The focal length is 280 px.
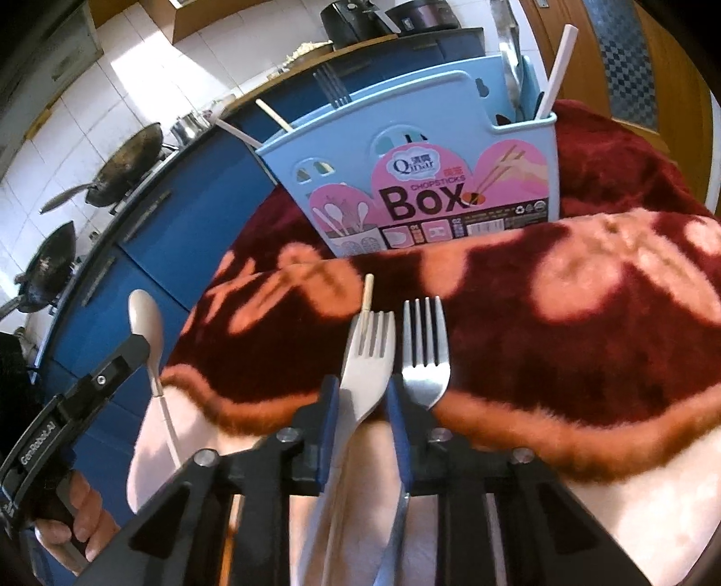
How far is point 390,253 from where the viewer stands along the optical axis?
0.635 ft

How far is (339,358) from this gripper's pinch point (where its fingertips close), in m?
0.031

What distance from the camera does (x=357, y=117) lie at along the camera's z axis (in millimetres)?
122

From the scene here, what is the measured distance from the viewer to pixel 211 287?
0.320 metres

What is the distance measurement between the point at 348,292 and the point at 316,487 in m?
0.135

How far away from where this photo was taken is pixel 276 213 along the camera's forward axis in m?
0.353

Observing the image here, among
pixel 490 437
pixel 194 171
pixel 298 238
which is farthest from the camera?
pixel 194 171

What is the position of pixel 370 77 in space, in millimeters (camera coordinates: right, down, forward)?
(26, -694, 595)

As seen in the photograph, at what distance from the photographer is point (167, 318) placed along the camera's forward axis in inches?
22.22

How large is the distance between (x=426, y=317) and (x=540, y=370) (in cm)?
6.3

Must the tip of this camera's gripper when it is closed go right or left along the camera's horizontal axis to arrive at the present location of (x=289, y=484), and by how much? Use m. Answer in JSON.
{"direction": "left", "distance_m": 0.021}

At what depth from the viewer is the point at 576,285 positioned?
112mm

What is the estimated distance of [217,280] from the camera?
0.328 metres

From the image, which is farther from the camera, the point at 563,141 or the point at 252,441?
the point at 563,141

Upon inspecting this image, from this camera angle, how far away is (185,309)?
1.939ft

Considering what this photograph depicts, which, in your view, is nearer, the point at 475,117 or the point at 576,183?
the point at 475,117

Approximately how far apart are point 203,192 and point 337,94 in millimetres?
541

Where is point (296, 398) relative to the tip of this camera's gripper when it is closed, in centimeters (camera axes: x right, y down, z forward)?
(-3.9, 1.4, 2.4)

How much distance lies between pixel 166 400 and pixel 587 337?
1.107 ft

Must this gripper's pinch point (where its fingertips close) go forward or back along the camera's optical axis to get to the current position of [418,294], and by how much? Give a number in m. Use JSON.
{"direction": "forward", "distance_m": 0.028}

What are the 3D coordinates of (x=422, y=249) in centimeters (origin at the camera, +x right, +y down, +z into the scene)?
(4.1, -4.3, 18.1)

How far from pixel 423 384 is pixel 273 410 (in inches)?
3.65

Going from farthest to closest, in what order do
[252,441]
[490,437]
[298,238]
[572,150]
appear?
[298,238] → [572,150] → [252,441] → [490,437]

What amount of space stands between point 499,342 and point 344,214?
5.10 inches

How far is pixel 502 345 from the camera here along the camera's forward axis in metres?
0.116

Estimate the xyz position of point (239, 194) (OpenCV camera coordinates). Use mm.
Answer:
(-286, -280, 564)

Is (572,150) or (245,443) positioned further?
(572,150)
